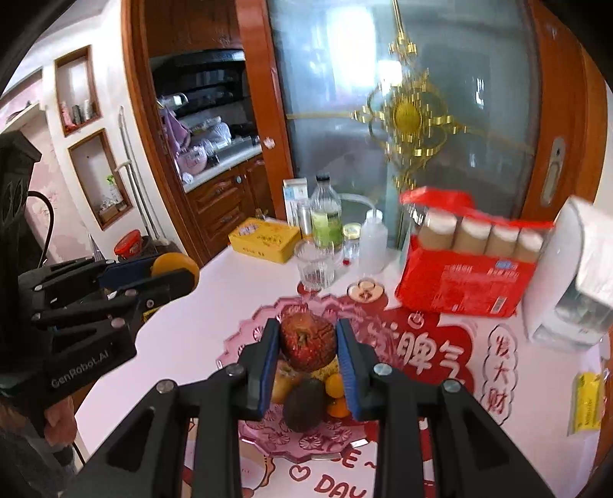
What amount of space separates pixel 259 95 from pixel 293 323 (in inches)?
23.88

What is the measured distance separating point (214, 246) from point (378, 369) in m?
1.553

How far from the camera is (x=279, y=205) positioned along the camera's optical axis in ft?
2.334

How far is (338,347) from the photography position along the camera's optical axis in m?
0.110

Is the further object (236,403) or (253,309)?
(253,309)

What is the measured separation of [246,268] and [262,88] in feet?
1.564

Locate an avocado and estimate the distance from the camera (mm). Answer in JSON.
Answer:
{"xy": [303, 404], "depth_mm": 265}

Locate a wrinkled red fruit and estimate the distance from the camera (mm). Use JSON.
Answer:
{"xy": [307, 342], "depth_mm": 106}

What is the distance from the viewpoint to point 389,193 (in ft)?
1.756

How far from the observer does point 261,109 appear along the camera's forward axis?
1.680 feet

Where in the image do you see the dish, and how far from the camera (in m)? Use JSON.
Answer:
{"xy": [240, 338], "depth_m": 0.366}

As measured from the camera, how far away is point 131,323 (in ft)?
0.274

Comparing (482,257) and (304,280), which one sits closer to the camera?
(482,257)

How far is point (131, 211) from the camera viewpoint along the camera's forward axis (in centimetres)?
120.4

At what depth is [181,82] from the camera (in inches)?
47.35

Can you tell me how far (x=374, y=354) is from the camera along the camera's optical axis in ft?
0.301

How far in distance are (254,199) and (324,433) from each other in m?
1.683

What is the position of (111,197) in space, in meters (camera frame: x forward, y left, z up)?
(1.103, 1.302, 0.443)

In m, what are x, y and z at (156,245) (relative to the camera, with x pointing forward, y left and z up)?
(1.321, 1.002, 0.119)

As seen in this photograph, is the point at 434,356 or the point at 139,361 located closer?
the point at 434,356

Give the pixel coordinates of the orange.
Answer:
[174, 264]
